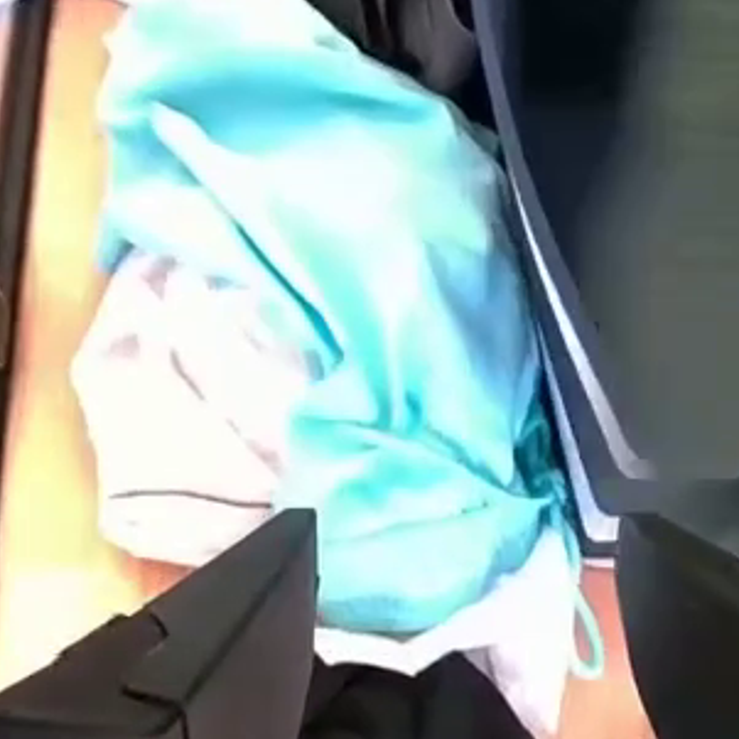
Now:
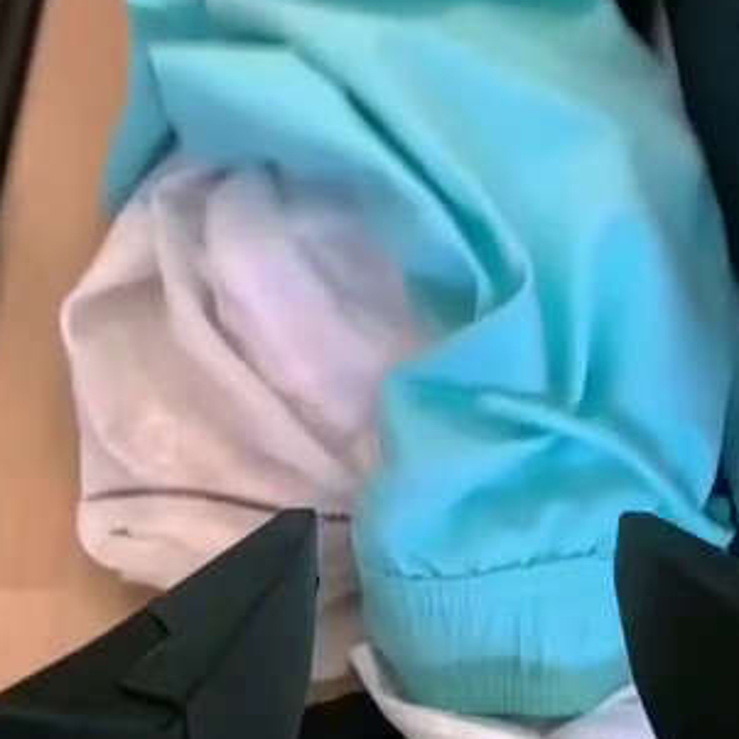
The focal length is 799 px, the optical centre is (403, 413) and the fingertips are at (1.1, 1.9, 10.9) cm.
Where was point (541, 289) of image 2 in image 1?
[365, 356]
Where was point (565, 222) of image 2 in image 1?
[380, 311]
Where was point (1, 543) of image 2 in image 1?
[49, 536]
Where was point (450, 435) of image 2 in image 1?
[323, 451]
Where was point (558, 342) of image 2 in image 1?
[383, 390]
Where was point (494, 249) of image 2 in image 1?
[329, 332]
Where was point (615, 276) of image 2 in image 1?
[419, 343]
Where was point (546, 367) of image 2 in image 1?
[376, 406]
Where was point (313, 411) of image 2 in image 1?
[250, 432]
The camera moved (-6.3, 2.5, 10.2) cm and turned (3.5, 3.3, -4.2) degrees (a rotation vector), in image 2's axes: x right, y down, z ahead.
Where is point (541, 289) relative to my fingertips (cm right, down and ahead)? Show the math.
Same point in image 1: (365, 356)
Lens distortion: small
Corrected for the turn = (365, 356) rotated by (-3.5, -3.3, 4.2) degrees = (321, 400)
Shift in x = 321 − 541 = -220 px
Pixels from centre = 321 − 403 = -82 px
Depth = (focal length × move right − pixels from centre × move ahead) ÷ shift = (799 × (-6.3) − (-82) × 10.2) ÷ (-220) = (-5033.7 − (-836.4)) ÷ (-220) = -4197.3 ÷ (-220) = 19.1 cm
Right of the camera = (x − centre x) × depth ÷ focal length = (541 − 403) × 19.1 ÷ 799 = 3.3 cm
Down from the camera = (y − centre y) × depth ÷ focal length = (289 − 413) × 19.1 ÷ 799 = -3.0 cm
From the fingertips = (right, down, depth) − fingertips = (3.3, -3.0, 19.1) − (1.1, 1.9, 10.9) = (2.2, -4.9, 8.2) cm
Would the fingertips close on that exact spot? no
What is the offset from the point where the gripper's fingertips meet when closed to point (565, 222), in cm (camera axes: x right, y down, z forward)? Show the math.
Same point in image 1: (380, 311)
Lens distortion: small
Corrected for the turn = (380, 311) rotated by (-3.5, -3.3, 4.2) degrees = (340, 357)
Shift in x = 340 − 565 = -225 px
Pixels from centre = 340 − 403 = -63 px
Depth = (focal length × move right − pixels from centre × move ahead) ÷ shift = (799 × (-6.3) − (-63) × 10.2) ÷ (-225) = (-5033.7 − (-642.6)) ÷ (-225) = -4391.1 ÷ (-225) = 19.5 cm
Right of the camera = (x − centre x) × depth ÷ focal length = (565 − 403) × 19.5 ÷ 799 = 4.0 cm
Down from the camera = (y − centre y) × depth ÷ focal length = (222 − 413) × 19.5 ÷ 799 = -4.7 cm
From the fingertips = (right, down, depth) − fingertips = (4.0, -4.7, 19.5) − (1.1, 1.9, 10.9) = (2.9, -6.6, 8.6) cm
Would the fingertips close on that exact spot? no
